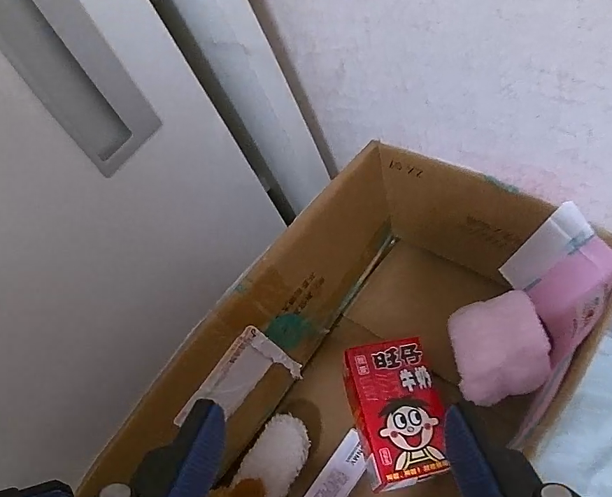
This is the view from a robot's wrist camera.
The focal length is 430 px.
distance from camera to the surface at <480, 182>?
I'd say 8.9 inches.

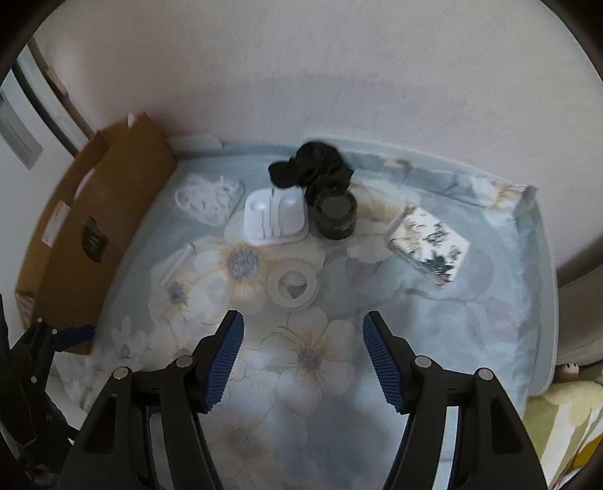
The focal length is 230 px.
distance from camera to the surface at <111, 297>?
I'd say 8.1 inches.

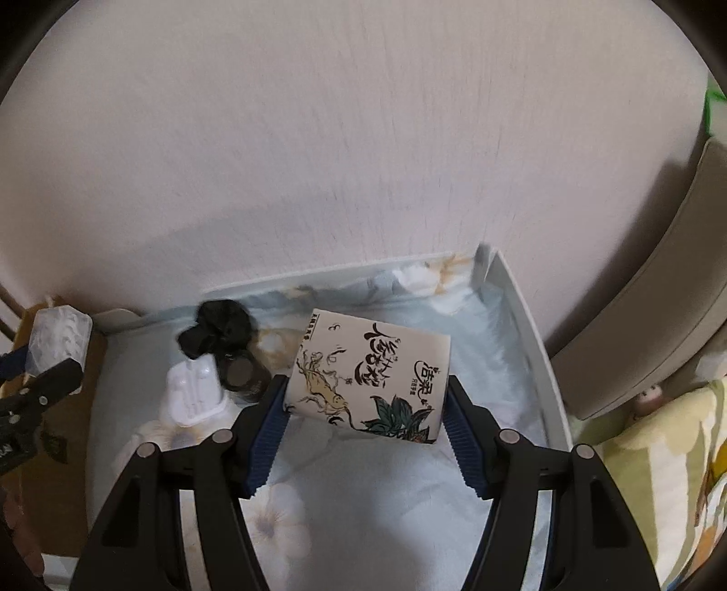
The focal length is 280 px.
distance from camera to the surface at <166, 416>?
I'd say 10.1 inches.

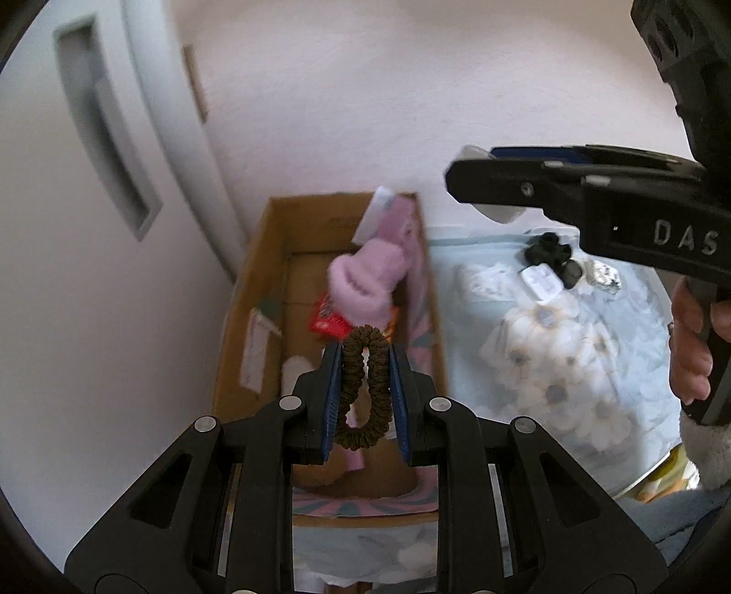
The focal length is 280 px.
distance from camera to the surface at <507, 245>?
I'd say 15.4 inches.

